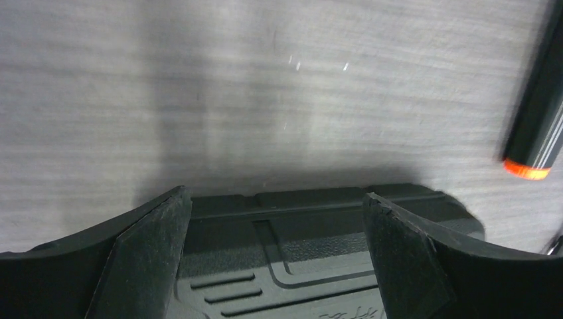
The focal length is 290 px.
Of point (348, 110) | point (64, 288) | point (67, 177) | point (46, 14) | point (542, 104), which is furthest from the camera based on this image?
point (542, 104)

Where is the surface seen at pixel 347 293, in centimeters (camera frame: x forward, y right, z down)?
(17.3, 4.0, 8.1)

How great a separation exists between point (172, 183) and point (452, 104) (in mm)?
218

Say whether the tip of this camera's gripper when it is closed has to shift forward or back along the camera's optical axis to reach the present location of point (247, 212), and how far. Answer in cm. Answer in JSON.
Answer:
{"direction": "forward", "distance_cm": 2.1}

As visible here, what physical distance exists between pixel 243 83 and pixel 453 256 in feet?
0.450

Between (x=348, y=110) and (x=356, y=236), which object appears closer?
(x=356, y=236)

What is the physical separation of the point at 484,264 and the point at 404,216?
4.3 cm

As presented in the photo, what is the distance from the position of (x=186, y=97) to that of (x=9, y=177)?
10.2cm

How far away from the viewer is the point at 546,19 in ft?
0.721

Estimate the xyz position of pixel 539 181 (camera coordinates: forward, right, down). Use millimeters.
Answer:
(310, 282, 23)

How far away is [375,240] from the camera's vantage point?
123 millimetres

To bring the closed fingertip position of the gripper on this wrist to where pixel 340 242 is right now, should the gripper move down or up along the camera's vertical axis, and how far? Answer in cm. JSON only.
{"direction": "down", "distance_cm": 2.8}

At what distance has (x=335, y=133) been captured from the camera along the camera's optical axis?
0.203m

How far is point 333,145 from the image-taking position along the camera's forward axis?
207 millimetres

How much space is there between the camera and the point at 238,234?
0.155 meters

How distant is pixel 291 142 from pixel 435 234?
0.123m

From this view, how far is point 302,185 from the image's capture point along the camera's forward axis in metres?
0.213

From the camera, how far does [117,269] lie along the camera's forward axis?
80 mm

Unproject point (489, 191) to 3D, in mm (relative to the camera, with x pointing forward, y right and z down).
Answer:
(288, 212, 31)

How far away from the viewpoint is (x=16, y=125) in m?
0.143

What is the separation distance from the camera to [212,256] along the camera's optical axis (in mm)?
142

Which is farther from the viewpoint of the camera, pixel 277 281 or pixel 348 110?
pixel 348 110

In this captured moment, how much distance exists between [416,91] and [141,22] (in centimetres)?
18.3

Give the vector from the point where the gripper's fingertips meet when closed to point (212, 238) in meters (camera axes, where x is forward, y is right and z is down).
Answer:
(0.001, -0.033, 0.023)

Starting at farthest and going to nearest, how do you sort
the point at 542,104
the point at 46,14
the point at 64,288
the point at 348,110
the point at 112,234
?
the point at 542,104
the point at 348,110
the point at 46,14
the point at 112,234
the point at 64,288

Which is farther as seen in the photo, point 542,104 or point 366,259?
point 542,104

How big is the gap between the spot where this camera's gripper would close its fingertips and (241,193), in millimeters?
56
